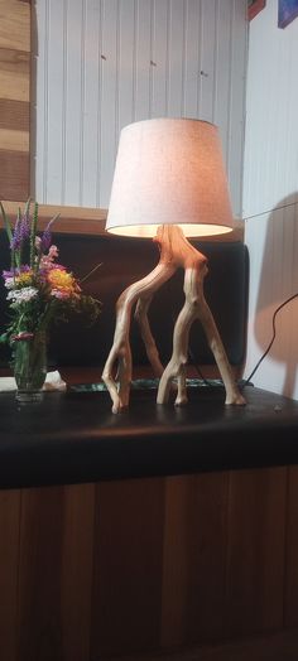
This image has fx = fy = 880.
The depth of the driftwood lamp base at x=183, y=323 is 201.6 centimetres.
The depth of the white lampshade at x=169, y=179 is 189.8 centimetres.
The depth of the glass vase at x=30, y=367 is 201.8 centimetres.
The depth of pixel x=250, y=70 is 249.5 centimetres.
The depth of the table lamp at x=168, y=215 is 188.4 centimetres.
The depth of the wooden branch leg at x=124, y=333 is 197.4 centimetres.
